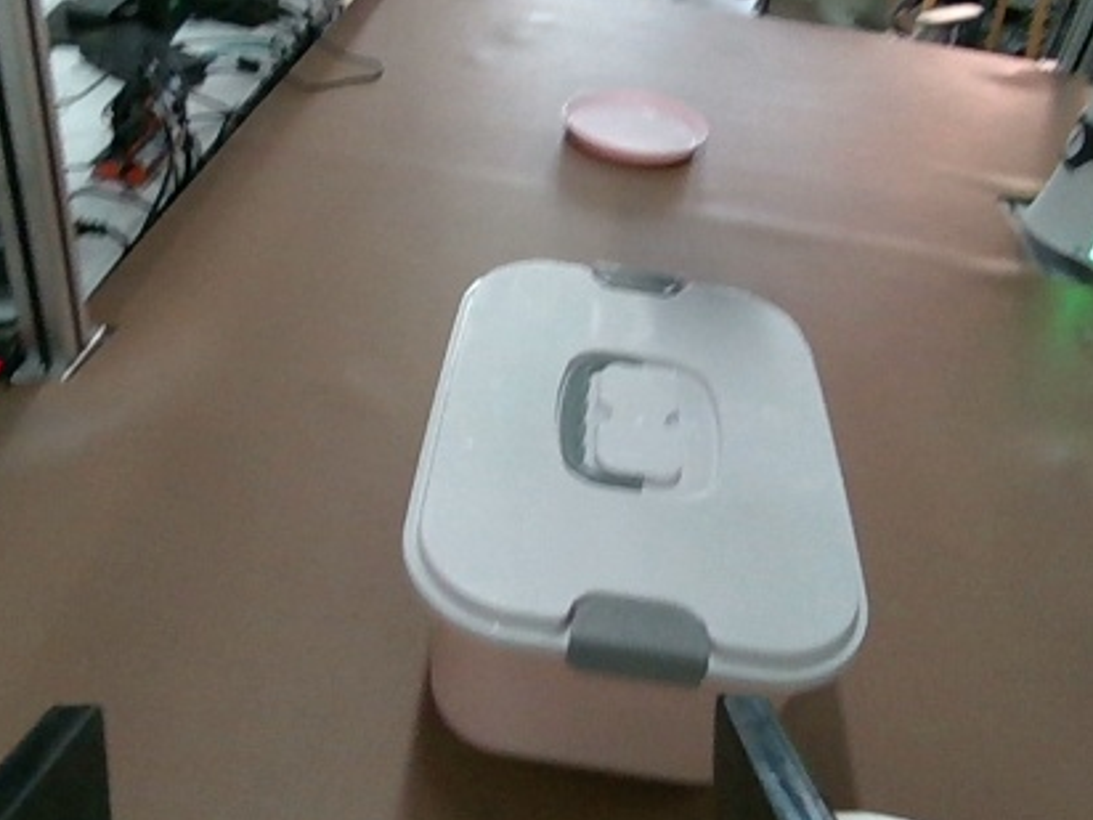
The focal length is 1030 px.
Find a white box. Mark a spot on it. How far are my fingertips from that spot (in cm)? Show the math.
Where the fingertips would meet: pixel (416, 718), depth ≈ 16.4 cm
White box: pixel (627, 542), depth ≈ 51.8 cm
Forward = object depth - fingertip depth = 51.8 - 16.4 = 35.4 cm
Right of the fingertips ≈ 8.4 cm
Down from the fingertips ≈ 4.5 cm
Distance = √(forward² + right² + down²) = √(35.4² + 8.4² + 4.5²) = 36.7 cm
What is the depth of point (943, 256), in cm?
113.3
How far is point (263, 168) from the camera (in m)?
1.137
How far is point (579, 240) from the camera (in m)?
1.076
